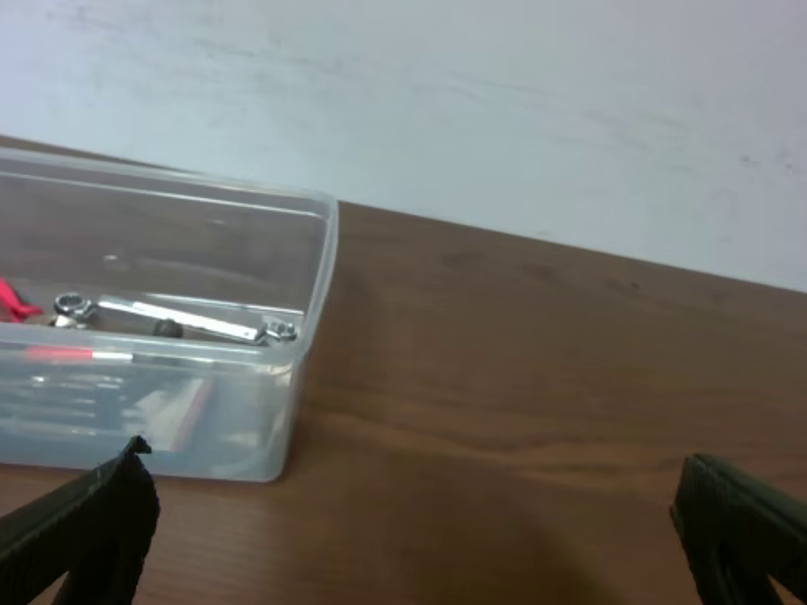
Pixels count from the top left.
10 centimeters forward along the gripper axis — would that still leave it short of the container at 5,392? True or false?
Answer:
true
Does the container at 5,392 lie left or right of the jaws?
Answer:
left
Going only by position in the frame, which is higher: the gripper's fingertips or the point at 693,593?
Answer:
the gripper's fingertips
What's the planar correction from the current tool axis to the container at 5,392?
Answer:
18.1 centimeters left and 6.6 centimeters down
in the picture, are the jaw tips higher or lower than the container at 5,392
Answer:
lower
